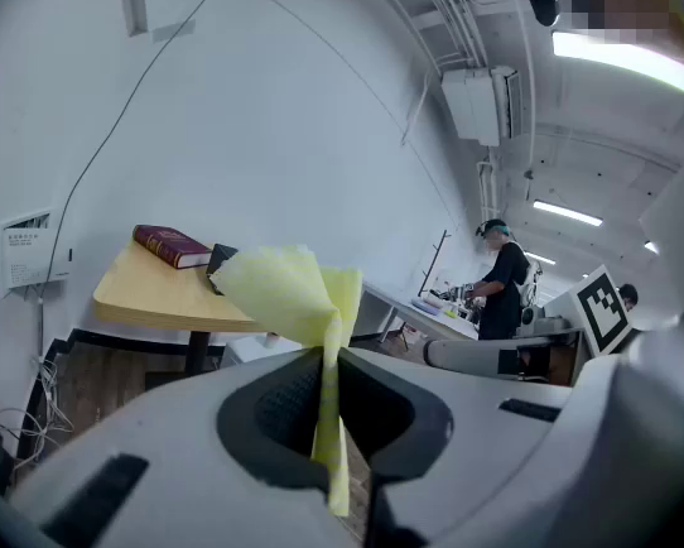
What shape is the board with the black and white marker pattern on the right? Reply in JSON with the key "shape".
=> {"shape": "square"}
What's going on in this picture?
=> A gripper's dark jaws pinch a piece of thin yellow material near a wooden table, while someone in dark clothes stands at a workbench further back.
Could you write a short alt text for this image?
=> A gripper holds a crumpled yellow cloth in a white-walled room with a wooden table and a person working in the background.
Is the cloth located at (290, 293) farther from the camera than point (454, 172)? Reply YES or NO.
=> NO
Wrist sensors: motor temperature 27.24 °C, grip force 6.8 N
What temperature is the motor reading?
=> 27.24 °C
